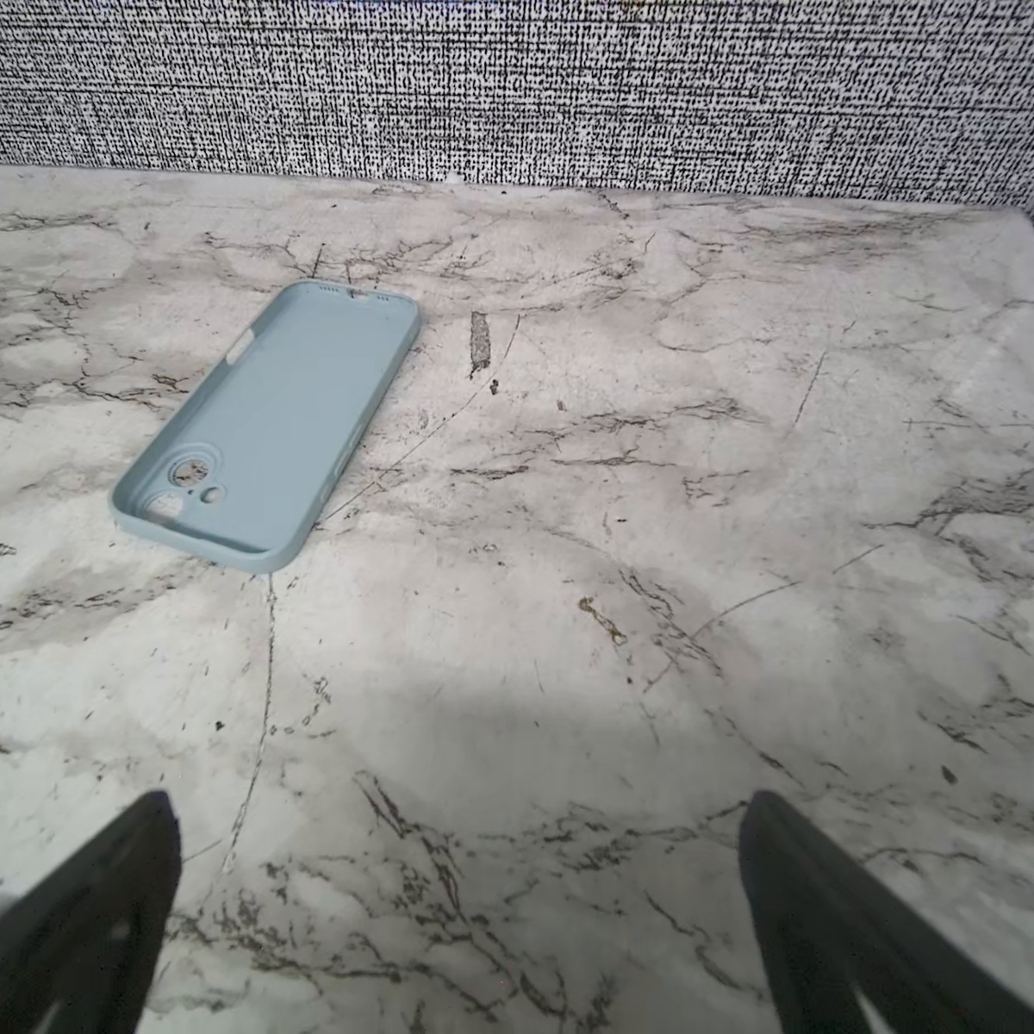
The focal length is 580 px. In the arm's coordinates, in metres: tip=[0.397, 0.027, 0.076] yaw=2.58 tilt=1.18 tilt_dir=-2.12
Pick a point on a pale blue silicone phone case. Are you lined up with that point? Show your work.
Pale blue silicone phone case: at (275, 420)
Where the gripper would land, going straight down: (462, 897)
Error right in the image ≈ -0.078 m
Error up in the image ≈ 0.160 m
Image right, in the arm's axes = (cos(yaw), sin(yaw)) = (cos(2.58), sin(2.58)) = (-0.846, 0.533)
Image up, in the arm's axes = (-sin(yaw), cos(yaw)) = (-0.533, -0.846)
Move = error right * image right + error up * image up = -0.078 * (-0.846, 0.533) + 0.160 * (-0.533, -0.846) = (-0.019, -0.177) m
Goal = tip + move = (0.397, 0.027) + (-0.019, -0.177) = (0.378, -0.150) m
Length of the move = sqrt((-0.019)^2 + (-0.177)^2) = 0.178 m
Lined up (within 0.02 m)? 0.178 >= 0.02, so no
